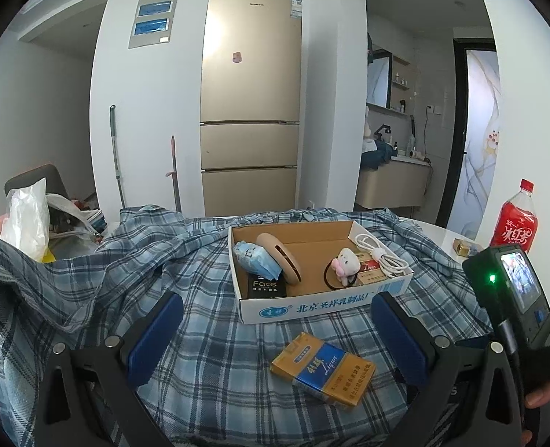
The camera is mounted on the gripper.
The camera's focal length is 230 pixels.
- Give me the range from the camera to the spot at (414, 344). [millimeters] Roughly is fine. Just the number.
= 61
- what's the real distance the spot at (380, 394) to the spot at (384, 201)
[millimeters] Roughly is fine. Just the number.
= 1665
- Camera-to-spot at (416, 154) range in millimeters? Roughly is fine. Just the number.
= 1707
- need distance the spot at (252, 167) to the spot at (258, 103)
[millimeters] Roughly is fine. Just the number.
= 347
- Which is closer to where the photo was taken from, the spot at (349, 147) or the spot at (380, 394)?
= spot at (380, 394)
- Distance from the spot at (414, 344) to the spot at (349, 147) in millimeters? Roughly is fine. Just the number.
= 1468
- what is the distance from camera to the spot at (384, 201) minus the distance to the spot at (258, 103)
[millimeters] Roughly is fine. Just the number.
= 566
